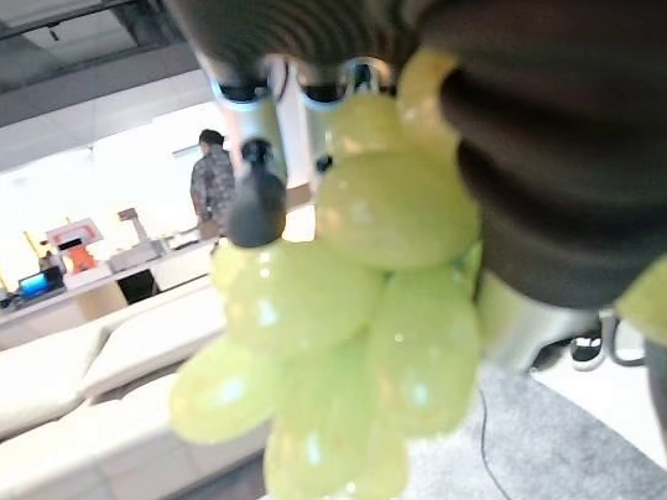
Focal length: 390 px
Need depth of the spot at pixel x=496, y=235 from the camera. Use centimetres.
6.6 cm

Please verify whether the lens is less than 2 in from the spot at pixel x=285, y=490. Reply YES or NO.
NO

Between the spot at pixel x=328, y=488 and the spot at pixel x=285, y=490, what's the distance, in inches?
0.6 in

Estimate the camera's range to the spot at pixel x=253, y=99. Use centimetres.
10.6 cm

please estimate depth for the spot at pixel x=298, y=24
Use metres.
0.077 m

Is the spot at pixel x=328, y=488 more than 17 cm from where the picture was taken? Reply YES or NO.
NO

